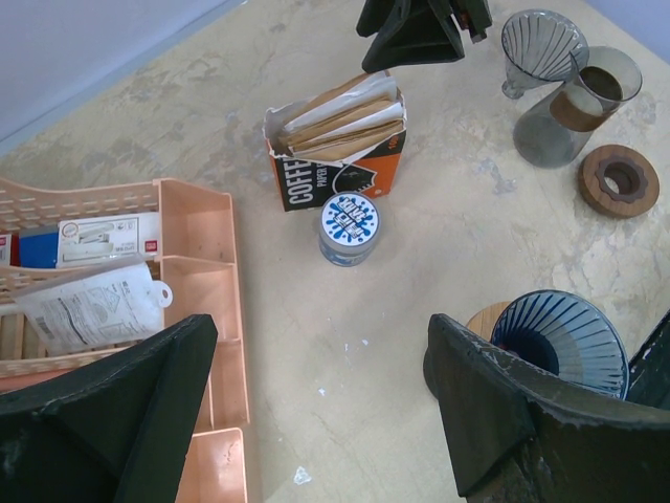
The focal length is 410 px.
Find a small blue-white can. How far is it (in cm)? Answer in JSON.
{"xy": [350, 217], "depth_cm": 42.8}
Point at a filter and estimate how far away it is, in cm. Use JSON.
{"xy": [552, 329], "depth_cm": 31.3}
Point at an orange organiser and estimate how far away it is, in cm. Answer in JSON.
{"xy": [196, 261], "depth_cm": 40.6}
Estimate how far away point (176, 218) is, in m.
0.443
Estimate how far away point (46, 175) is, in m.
0.496
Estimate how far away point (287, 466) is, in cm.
41.8
